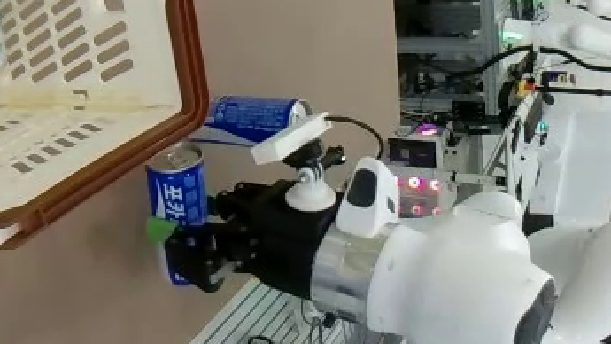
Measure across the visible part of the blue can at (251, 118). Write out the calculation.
True size ~ 4.8 cm
Endpoints: (250, 144), (252, 97)
Size in pixels = sqrt((252 - 250)**2 + (144 - 97)**2) = 47 px
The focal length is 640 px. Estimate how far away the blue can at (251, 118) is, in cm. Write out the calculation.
Distance = focal length * true size / size in pixels = 640 * 4.8 / 47 = 65.4 cm
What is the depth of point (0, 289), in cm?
47.0
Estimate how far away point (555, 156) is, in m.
2.901
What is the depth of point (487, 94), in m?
2.704
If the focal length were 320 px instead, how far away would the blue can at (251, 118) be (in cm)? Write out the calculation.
Distance = focal length * true size / size in pixels = 320 * 4.8 / 47 = 32.7 cm
